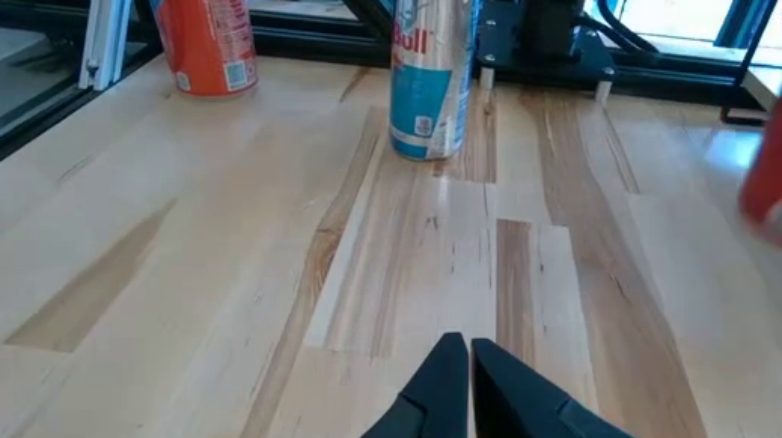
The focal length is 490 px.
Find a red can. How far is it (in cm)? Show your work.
Location: (204, 24)
Endpoints: (164, 48), (253, 48)
Size in pixels = 253 - 164 = 89 px
True size: about 6.3 cm
Depth = focal length * true size / size in pixels = 490 * 6.3 / 89 = 34.7 cm
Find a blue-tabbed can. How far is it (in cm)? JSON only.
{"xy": [434, 23], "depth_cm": 28.0}
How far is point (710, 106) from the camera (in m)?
0.456
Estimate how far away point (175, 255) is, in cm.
25.6
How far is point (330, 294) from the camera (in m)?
0.244
